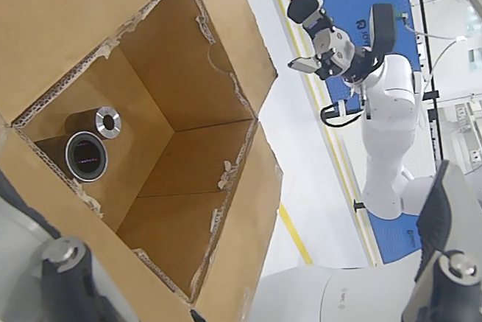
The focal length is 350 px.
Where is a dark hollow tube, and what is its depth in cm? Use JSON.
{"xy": [86, 154], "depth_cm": 36.0}
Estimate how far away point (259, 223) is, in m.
0.489
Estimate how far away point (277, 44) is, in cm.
292.6
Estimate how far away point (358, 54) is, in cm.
58.2
